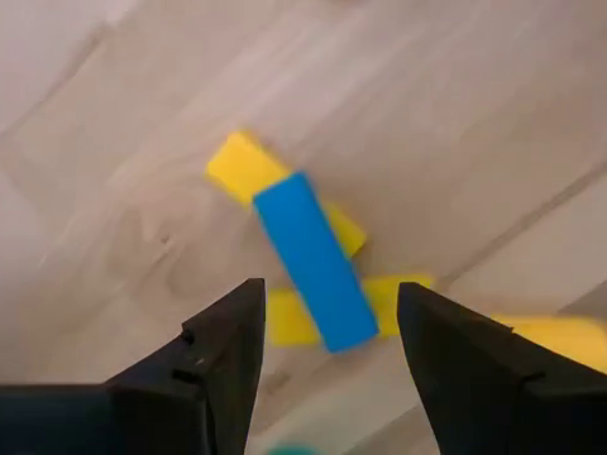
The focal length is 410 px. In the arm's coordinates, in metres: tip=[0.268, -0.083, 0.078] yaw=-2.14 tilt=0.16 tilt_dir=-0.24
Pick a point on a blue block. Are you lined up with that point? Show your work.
Blue block: at (315, 263)
Spot straight below the gripper: (324, 243)
Error right in the picture ≈ -0.004 m
Error up in the picture ≈ -0.009 m
Picture right, in the arm's axes = (cos(yaw), sin(yaw)) = (cos(-2.14), sin(-2.14)) = (-0.539, -0.842)
Picture up, in the arm's axes = (-sin(yaw), cos(yaw)) = (0.842, -0.539)
Move = error right × picture right + error up × picture up = -0.004 × (-0.539, -0.842) + (-0.009) × (0.842, -0.539) = (-0.005, 0.008) m
Target = tip + move = (0.268, -0.083) + (-0.005, 0.008) = (0.263, -0.075) m
Distance to move = √((-0.005)² + 0.008²) = 0.009 m
Lined up (within 0.02 m)? 0.009 < 0.02, so yes
